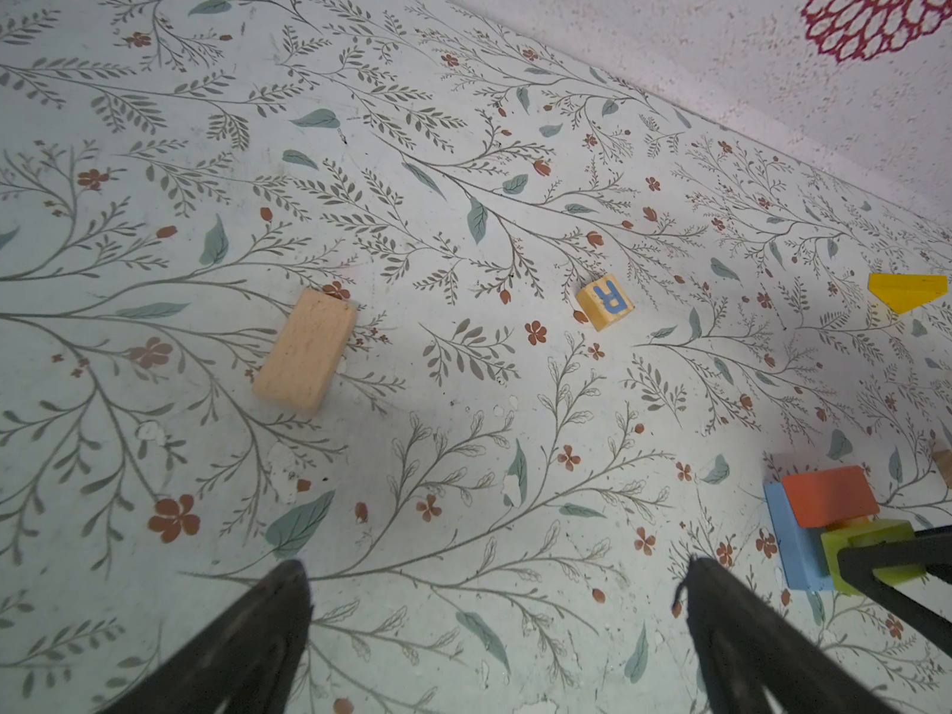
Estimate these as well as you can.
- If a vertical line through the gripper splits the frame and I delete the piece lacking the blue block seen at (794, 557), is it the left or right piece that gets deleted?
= left
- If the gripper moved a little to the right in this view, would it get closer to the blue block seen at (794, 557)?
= yes
